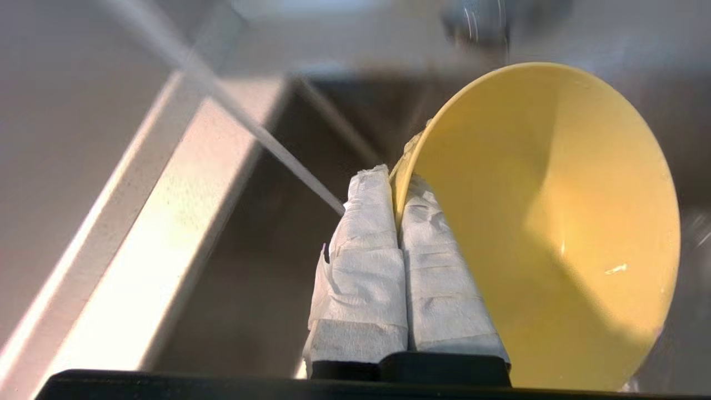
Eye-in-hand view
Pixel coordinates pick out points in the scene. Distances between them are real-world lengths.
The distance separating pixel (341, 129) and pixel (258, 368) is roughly 0.333 metres.
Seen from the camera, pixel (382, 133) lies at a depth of 0.482 metres.
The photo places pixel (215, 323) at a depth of 0.396 metres.
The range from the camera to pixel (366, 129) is 0.488 metres.
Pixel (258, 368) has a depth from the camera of 0.456 metres.
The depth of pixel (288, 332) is 0.485 metres.
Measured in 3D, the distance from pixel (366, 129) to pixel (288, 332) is 0.297 metres.
